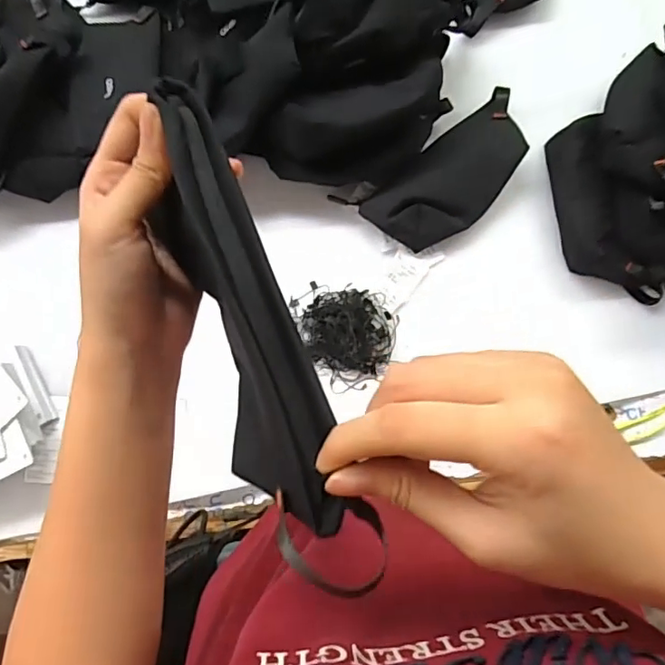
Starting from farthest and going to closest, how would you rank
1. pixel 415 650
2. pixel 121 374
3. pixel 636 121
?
1. pixel 636 121
2. pixel 121 374
3. pixel 415 650

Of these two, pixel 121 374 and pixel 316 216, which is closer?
pixel 121 374

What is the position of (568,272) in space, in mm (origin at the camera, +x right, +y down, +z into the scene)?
(257, -66, 591)

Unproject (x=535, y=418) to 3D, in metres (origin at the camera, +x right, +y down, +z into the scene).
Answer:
(0.060, 0.025, 0.161)

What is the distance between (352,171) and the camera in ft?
1.968

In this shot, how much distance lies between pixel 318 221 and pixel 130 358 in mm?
378

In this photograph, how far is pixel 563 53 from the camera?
64.1cm

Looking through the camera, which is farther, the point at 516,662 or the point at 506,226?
the point at 506,226

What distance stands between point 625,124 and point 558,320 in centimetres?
21.0

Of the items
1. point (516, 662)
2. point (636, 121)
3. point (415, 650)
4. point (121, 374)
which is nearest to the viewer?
point (516, 662)

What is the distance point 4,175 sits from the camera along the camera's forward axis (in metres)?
0.577

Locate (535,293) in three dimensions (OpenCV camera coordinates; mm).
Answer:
(223, -43, 594)

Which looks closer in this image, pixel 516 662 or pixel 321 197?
pixel 516 662

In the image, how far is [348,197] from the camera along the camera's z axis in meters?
0.610

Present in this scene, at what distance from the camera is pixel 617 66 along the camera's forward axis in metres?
0.614

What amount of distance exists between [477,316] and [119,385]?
42.8cm

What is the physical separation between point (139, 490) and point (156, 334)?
0.082 metres

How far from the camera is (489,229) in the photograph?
0.601 m

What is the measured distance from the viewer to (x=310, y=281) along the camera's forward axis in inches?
23.42

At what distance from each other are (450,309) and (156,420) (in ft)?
1.279

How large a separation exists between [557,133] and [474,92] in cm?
10.6

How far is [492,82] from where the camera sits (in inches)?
24.94

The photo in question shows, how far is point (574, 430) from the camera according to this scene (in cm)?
16.3
